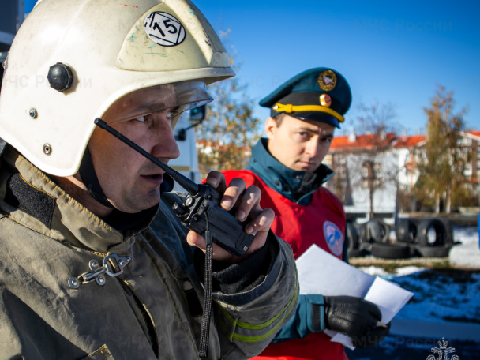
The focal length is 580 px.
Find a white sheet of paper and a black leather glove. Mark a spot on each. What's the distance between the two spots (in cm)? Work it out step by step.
White sheet of paper: at (347, 283), depth ≈ 122.6 cm
Black leather glove: at (351, 316), depth ≈ 113.6 cm
Gap across the image ≈ 5.4 cm
Depth gap = 122.6 − 113.6 = 9.0 cm
Total distance = √(gap across the image² + depth gap²) = √(5.4² + 9.0²) = 10.5 cm
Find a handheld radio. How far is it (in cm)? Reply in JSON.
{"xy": [199, 205], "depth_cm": 79.6}
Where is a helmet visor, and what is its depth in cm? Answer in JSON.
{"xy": [158, 101], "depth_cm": 79.6}
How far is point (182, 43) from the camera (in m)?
0.80
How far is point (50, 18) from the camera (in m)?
0.80
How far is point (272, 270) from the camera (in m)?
0.85
